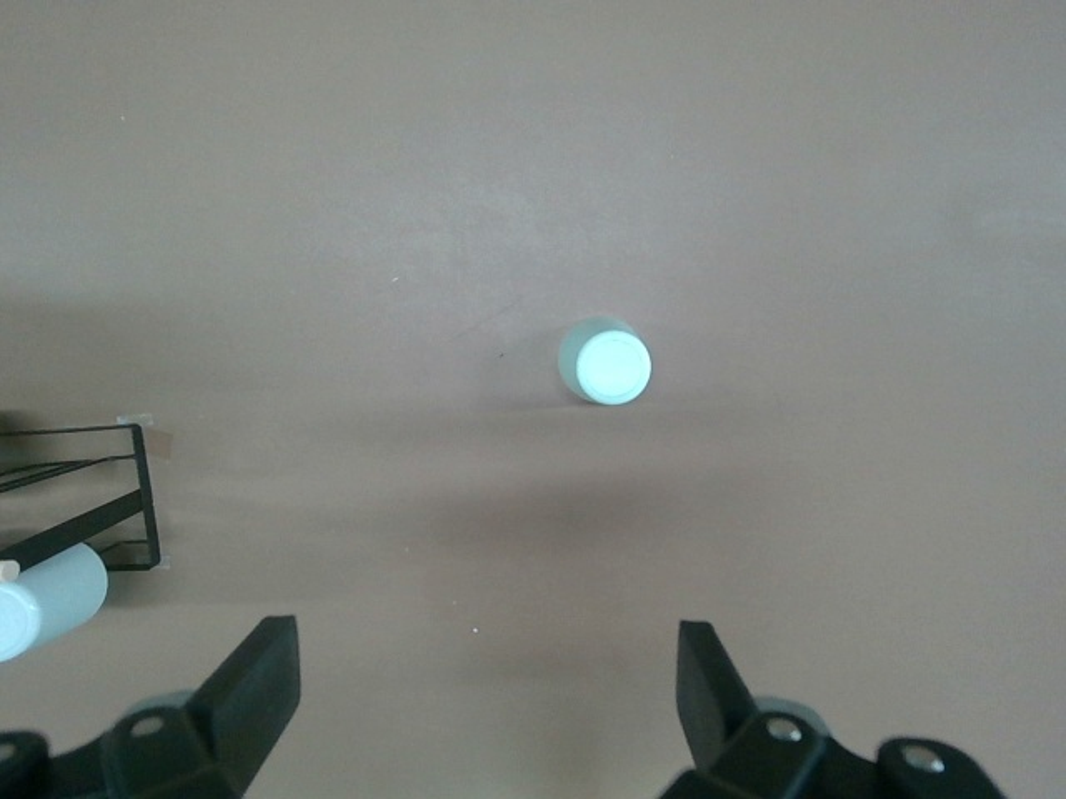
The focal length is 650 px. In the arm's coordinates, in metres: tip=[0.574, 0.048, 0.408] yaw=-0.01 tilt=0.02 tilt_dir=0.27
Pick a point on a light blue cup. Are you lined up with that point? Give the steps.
Light blue cup: at (605, 362)
Where the gripper would land: (513, 418)
Error right in the image ≈ 0.070 m
Error up in the image ≈ 0.054 m
Image right, in the arm's axes = (cos(yaw), sin(yaw)) = (cos(-0.01), sin(-0.01)) = (1.000, -0.010)
Image up, in the arm's axes = (-sin(yaw), cos(yaw)) = (0.010, 1.000)
Move = error right × image right + error up × image up = 0.070 × (1.000, -0.010) + 0.054 × (0.010, 1.000) = (0.071, 0.053) m
Goal = tip + move = (0.574, 0.048) + (0.071, 0.053) = (0.645, 0.101) m
Distance to move = √(0.071² + 0.053²) = 0.089 m
Lined up (within 0.02 m)? 0.089 ≥ 0.02, so no
